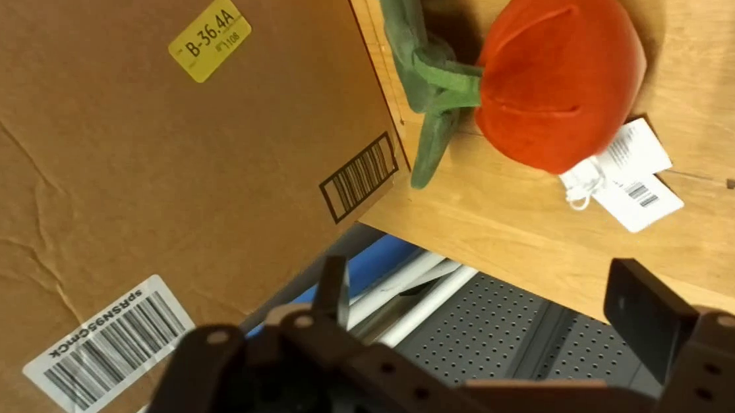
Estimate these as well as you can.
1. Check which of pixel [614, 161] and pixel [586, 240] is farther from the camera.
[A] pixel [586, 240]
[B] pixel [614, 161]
A
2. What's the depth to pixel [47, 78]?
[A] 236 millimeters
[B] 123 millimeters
A
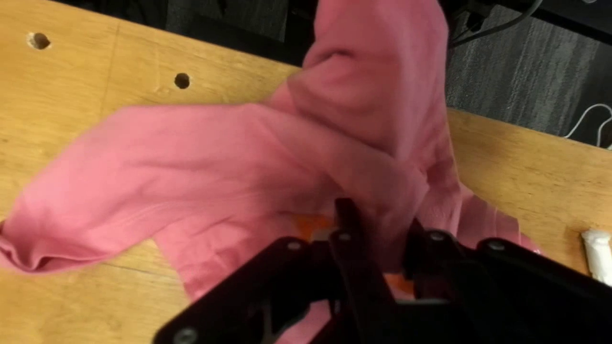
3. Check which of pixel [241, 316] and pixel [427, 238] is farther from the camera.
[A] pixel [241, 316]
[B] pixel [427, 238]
B
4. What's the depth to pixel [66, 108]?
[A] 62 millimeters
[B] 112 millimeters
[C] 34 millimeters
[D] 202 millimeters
D
